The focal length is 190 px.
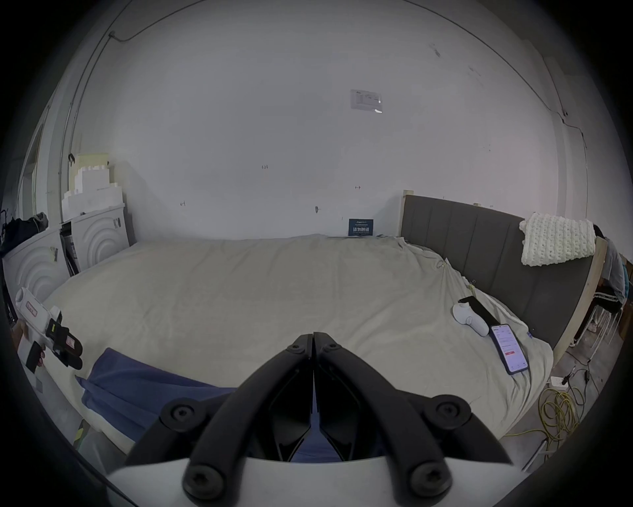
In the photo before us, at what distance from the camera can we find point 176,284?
559 mm

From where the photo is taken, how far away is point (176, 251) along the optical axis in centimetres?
87.7

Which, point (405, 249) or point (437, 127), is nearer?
point (405, 249)

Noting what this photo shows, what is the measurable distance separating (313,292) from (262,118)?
1122 millimetres

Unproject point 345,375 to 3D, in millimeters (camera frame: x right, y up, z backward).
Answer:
(11, -48, -64)

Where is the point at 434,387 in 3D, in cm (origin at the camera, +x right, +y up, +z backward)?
(22.6, -25.4, -25.2)

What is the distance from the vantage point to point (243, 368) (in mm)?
305

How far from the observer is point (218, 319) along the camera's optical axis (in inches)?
16.81

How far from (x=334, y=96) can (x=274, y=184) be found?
734mm

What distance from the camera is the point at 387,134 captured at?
105.6cm

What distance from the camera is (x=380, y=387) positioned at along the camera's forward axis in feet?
0.178

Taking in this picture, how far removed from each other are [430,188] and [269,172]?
3.799ft

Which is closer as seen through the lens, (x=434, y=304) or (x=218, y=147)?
(x=434, y=304)

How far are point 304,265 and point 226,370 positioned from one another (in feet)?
1.682

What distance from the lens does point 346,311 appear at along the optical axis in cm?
48.2

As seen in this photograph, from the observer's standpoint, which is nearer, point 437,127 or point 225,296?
point 225,296

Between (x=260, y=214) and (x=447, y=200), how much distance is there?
109.0cm

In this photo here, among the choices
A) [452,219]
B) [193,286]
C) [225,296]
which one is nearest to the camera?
[225,296]

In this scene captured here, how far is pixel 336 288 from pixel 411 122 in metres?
1.295

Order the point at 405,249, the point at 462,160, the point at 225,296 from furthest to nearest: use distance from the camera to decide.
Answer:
the point at 462,160, the point at 405,249, the point at 225,296

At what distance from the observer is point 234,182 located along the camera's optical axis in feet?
3.608

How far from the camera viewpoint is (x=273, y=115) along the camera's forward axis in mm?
973

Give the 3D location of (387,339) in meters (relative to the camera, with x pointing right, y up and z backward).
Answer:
(0.162, -0.196, -0.384)
